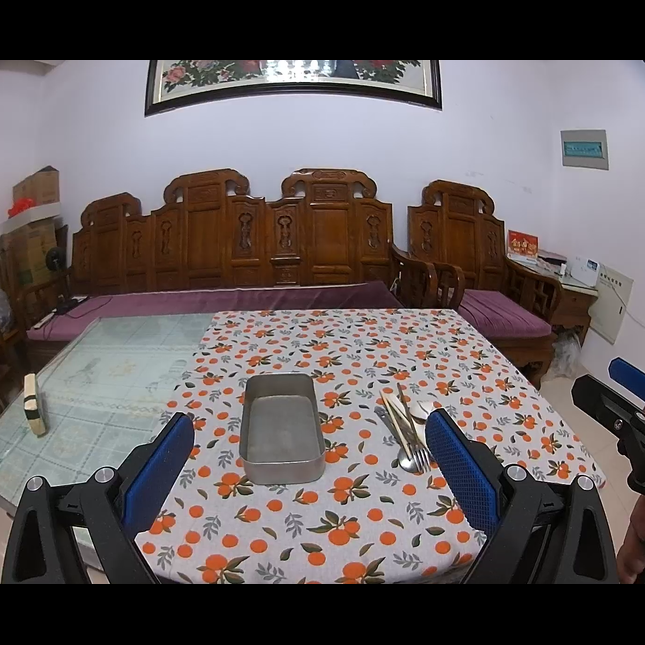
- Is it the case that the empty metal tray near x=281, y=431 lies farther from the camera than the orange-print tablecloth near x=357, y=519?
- Yes.
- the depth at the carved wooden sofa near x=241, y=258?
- 4.9 ft.
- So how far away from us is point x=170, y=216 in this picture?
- 4.7 ft.
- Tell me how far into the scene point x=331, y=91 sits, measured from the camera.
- 4.1 ft.
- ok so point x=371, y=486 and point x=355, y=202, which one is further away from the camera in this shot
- Point x=355, y=202.
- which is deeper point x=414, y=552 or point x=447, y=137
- Point x=447, y=137.
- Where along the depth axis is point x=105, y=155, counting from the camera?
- 4.1 ft.
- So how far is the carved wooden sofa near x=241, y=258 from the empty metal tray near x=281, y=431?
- 4.0 ft.
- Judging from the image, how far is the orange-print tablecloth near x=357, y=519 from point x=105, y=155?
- 7.2 ft.
